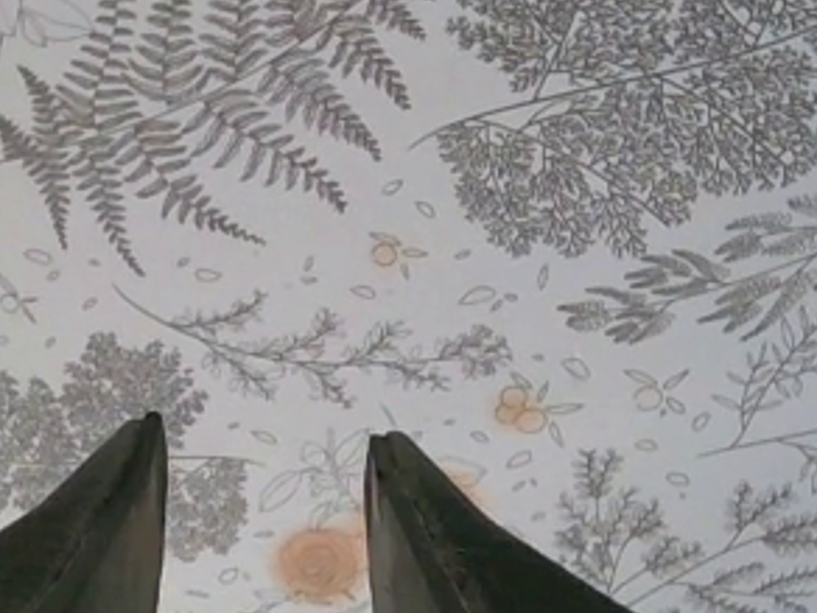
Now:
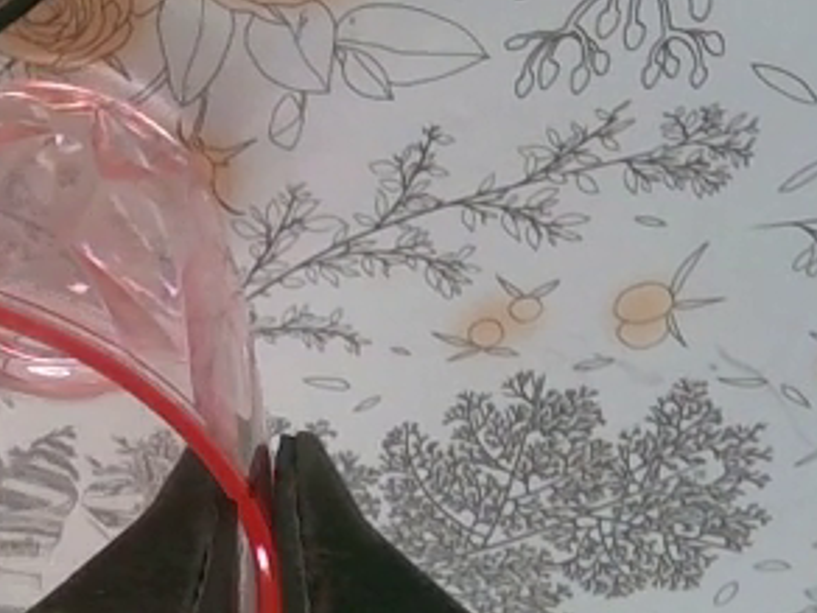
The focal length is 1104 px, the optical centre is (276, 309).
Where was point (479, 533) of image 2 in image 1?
[752, 32]
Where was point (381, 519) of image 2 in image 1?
[674, 13]
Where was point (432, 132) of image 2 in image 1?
out of view
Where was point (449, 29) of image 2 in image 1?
out of view
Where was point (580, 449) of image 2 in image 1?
out of view
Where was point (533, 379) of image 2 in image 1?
out of view
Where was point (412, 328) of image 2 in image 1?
out of view
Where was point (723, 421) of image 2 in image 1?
out of view
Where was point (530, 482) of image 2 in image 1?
out of view
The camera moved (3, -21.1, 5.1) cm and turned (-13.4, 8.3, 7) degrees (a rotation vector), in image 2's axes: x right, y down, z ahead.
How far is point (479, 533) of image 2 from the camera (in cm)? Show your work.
Match in image 1: (752, 32)
Lens distortion: small
Without the rotation = (752, 32) rotated by (13.4, -8.3, -7) degrees = (553, -294)
Shift in y = -294 − 533 = -827 px
Pixels from centre = -294 − 309 = -603 px
Depth = (focal length × move down − pixels from centre × move ahead) ÷ shift = (1104 × (-21.1) − (-603) × 5.1) ÷ (-827) = (-23294.4 − (-3075.3)) ÷ (-827) = -20219.1 ÷ (-827) = 24.4 cm
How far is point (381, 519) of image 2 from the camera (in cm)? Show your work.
Match in image 1: (674, 13)
Lens distortion: small
Without the rotation = (674, 13) rotated by (13.4, -8.3, -7) degrees = (474, -310)
Shift in y = -310 − 519 = -829 px
Pixels from centre = -310 − 309 = -619 px
Depth = (focal length × move down − pixels from centre × move ahead) ÷ shift = (1104 × (-21.1) − (-619) × 5.1) ÷ (-829) = (-23294.4 − (-3156.9)) ÷ (-829) = -20137.5 ÷ (-829) = 24.3 cm
